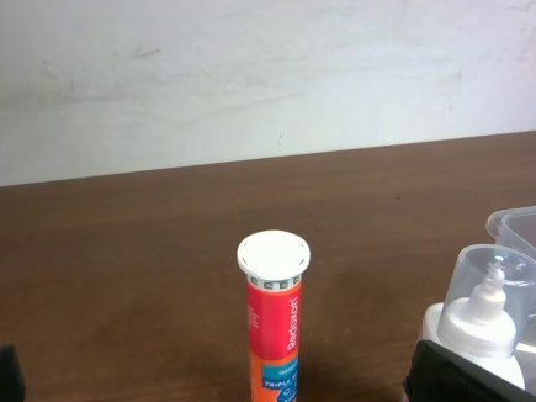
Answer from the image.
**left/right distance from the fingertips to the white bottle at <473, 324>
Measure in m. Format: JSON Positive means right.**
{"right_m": 0.120}

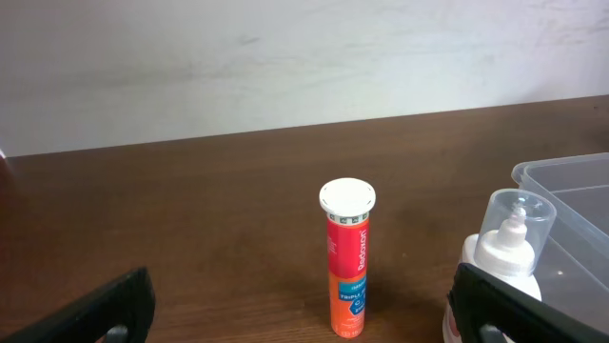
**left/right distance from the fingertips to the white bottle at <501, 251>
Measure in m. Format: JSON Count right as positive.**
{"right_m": 0.120}

